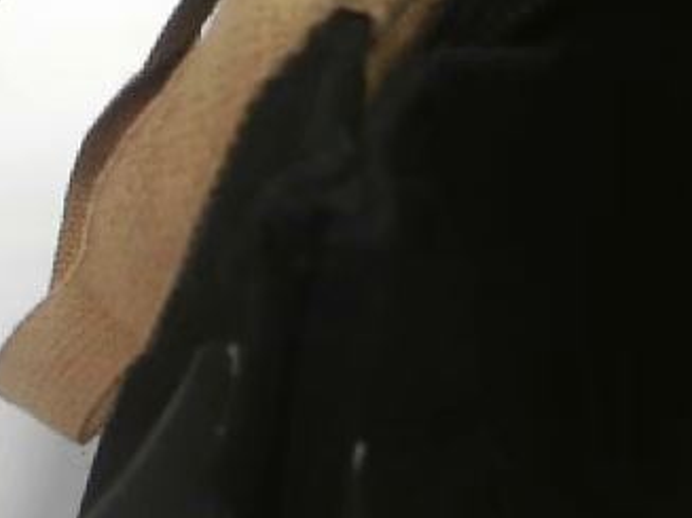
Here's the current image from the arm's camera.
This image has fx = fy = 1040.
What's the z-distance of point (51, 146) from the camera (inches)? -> From where the picture was taken, point (51, 146) is about 12.9 inches away.
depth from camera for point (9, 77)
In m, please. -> Measured from the camera, point (9, 77) is 0.359 metres away.
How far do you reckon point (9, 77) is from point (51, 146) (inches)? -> The direct distance between point (9, 77) and point (51, 146) works out to 1.9 inches.
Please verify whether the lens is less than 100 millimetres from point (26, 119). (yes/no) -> no
